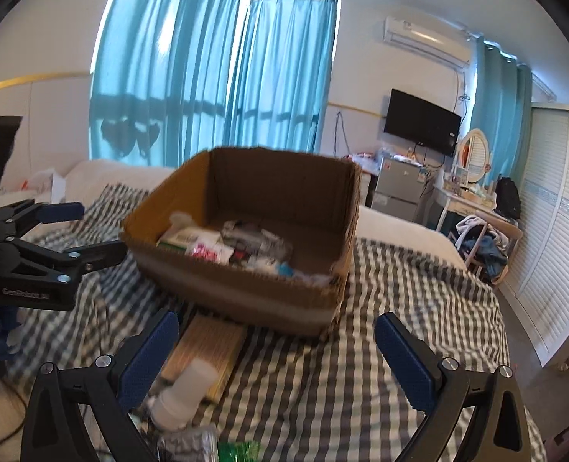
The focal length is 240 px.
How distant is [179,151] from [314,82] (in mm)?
1335

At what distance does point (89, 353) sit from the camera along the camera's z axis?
180 mm

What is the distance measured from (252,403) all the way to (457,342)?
0.928 ft

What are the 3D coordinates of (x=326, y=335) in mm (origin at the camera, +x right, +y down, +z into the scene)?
(50, 122, 256)

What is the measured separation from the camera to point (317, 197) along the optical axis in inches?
14.78

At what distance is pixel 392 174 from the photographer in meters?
1.61

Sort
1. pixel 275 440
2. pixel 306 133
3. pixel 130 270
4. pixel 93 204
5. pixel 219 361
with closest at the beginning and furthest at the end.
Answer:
pixel 275 440
pixel 219 361
pixel 130 270
pixel 93 204
pixel 306 133

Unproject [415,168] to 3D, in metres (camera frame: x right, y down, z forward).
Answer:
(0.998, -0.489, 1.560)

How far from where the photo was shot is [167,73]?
106.7 centimetres

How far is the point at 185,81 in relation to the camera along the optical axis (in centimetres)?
127.2

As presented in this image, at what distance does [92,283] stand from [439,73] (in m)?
2.54

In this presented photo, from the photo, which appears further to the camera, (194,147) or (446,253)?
(194,147)

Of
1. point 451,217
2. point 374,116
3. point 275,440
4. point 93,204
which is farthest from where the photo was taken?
point 374,116

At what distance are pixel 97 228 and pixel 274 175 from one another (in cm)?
41.2

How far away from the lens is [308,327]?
23.0cm

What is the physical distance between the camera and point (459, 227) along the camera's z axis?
137.8cm

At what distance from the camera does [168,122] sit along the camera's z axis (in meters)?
1.25

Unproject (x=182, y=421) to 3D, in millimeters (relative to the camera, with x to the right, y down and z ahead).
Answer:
(-92, 171, 146)

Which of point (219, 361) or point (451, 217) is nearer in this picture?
point (219, 361)

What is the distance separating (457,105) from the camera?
1487mm

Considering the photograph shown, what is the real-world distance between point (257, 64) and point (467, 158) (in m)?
2.13

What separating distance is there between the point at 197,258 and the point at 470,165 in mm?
2337
